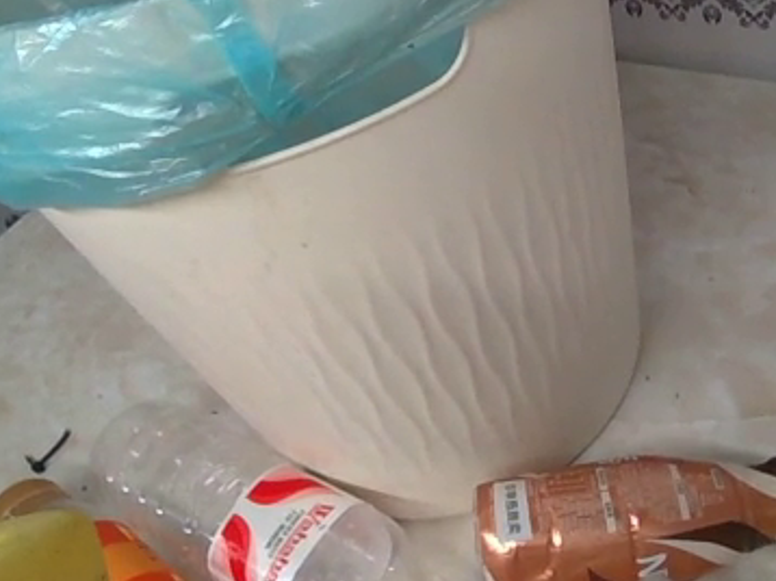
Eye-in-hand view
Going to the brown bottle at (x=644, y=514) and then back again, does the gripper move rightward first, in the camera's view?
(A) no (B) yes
B
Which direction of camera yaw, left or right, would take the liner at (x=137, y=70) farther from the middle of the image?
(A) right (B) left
A
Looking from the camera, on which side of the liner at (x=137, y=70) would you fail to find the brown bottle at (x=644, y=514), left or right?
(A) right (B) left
B
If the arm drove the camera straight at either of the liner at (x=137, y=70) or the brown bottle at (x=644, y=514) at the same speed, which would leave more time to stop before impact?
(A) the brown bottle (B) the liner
A
